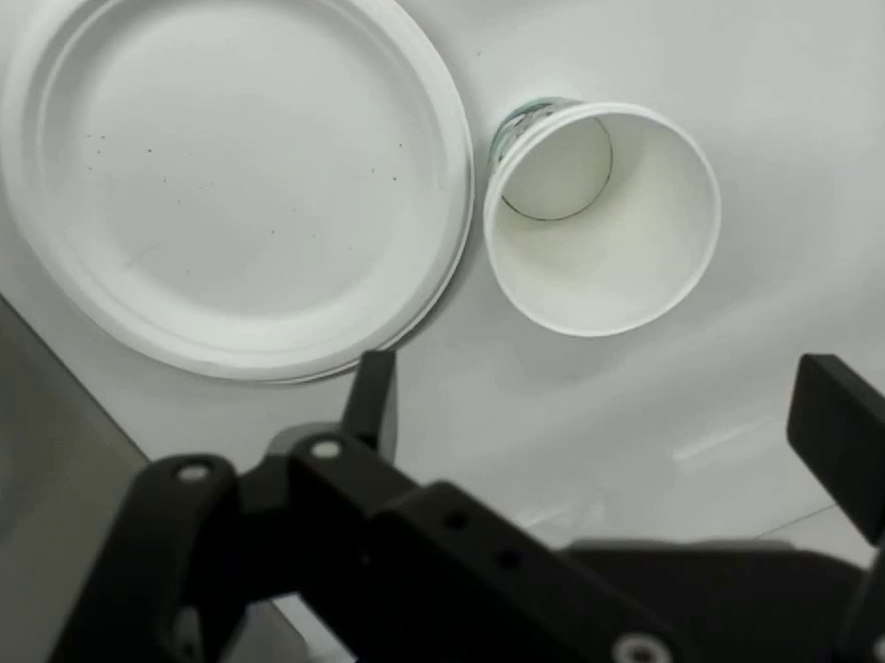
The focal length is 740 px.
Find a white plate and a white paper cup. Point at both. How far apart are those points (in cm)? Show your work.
White plate: pixel (237, 138), depth ≈ 37.0 cm
White paper cup: pixel (602, 198), depth ≈ 39.6 cm
Offset in the image plane ≈ 19.1 cm
Depth offset = 39.6 - 37.0 = 2.6 cm
Total distance = sqrt(offset in the image plane^2 + depth offset^2) = sqrt(19.1^2 + 2.6^2) = 19.3 cm
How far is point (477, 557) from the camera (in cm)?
8.5
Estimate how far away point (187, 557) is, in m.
0.09
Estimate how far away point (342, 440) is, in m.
0.12
